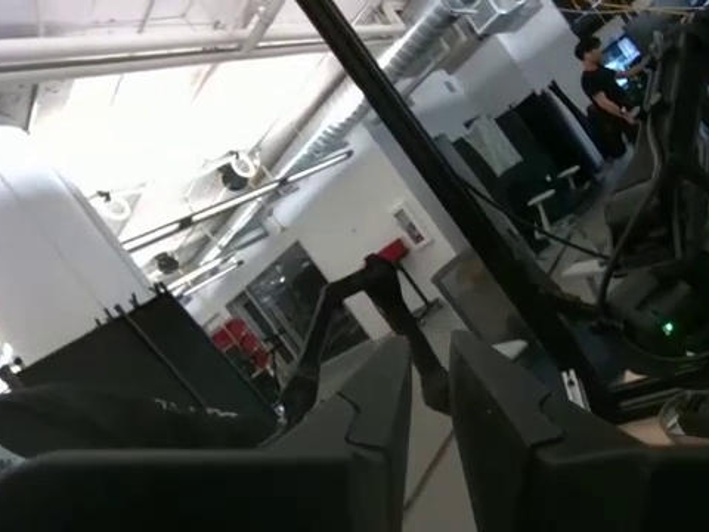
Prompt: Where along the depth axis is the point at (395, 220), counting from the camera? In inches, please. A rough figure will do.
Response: About 216 inches

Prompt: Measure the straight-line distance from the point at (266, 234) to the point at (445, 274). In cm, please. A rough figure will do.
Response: About 365 centimeters

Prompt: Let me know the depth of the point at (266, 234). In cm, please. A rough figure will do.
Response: About 547 centimeters

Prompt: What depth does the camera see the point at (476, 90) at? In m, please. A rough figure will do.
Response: About 5.10 meters

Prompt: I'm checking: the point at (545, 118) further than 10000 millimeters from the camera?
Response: No

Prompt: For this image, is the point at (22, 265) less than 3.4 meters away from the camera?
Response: Yes

